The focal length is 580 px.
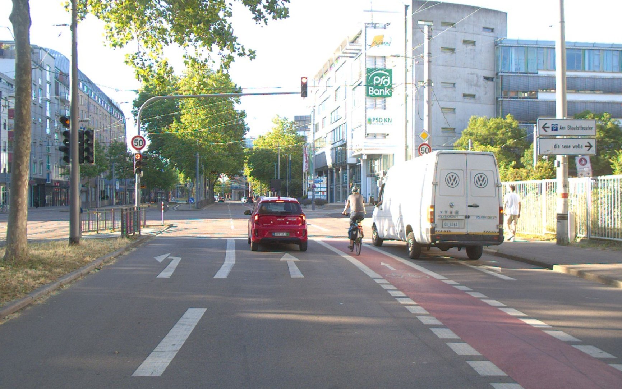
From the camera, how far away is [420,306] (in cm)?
830

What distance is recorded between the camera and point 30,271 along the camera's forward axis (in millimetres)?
9911

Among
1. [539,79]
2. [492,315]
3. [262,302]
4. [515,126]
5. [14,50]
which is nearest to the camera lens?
[492,315]

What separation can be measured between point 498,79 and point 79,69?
71.4m

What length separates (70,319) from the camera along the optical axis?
7.16 meters

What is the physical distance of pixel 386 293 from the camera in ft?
30.7

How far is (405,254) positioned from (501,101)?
66841 mm

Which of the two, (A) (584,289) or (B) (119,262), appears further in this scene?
(B) (119,262)

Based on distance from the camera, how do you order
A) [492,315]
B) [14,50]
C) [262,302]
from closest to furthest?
[492,315] → [262,302] → [14,50]

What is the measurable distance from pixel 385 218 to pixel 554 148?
215 inches

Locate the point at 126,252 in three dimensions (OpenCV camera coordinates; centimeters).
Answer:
(-496, 148, 1553)

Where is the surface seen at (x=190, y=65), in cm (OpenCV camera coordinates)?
(-288, -295, 1386)

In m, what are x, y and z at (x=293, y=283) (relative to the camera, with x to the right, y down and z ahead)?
(-0.32, 1.51, 10.29)

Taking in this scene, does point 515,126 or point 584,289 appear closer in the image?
point 584,289

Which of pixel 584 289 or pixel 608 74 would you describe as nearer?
pixel 584 289

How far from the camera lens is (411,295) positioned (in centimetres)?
925

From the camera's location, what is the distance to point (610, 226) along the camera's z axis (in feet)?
60.0

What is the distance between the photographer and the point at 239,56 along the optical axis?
13.6 m

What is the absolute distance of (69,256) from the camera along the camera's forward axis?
1252 cm

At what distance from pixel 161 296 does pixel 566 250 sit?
11.9 metres

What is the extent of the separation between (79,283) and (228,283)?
2.55m

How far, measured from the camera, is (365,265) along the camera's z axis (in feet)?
43.8

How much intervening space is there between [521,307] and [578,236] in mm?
11687
